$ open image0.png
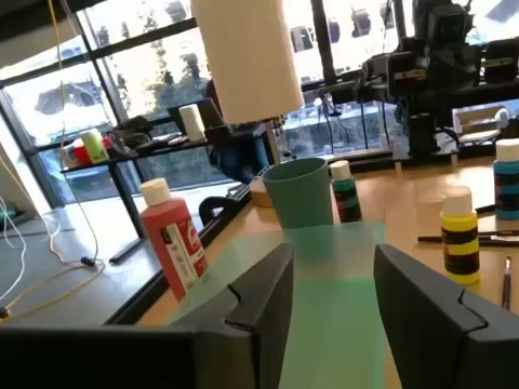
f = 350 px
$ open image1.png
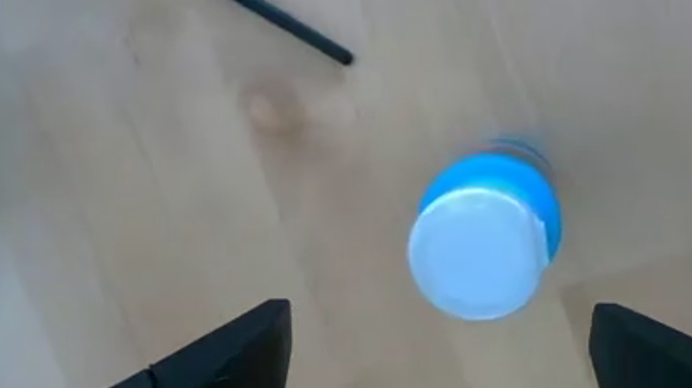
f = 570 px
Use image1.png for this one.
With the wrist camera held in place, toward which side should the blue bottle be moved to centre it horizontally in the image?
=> left
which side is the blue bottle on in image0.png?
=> right
